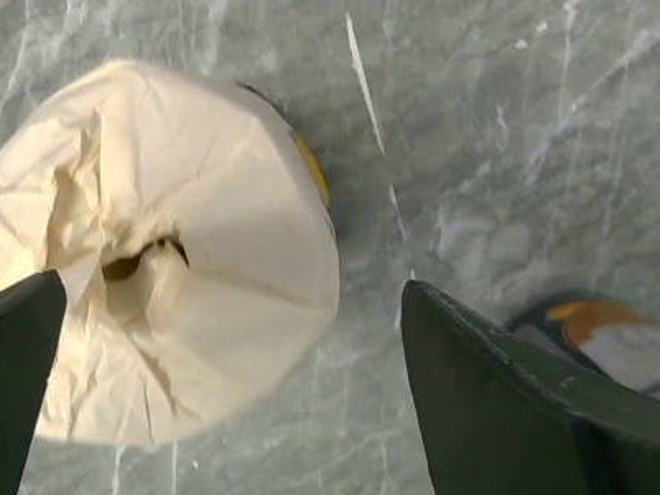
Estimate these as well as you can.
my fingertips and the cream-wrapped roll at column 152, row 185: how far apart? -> 4.8 cm
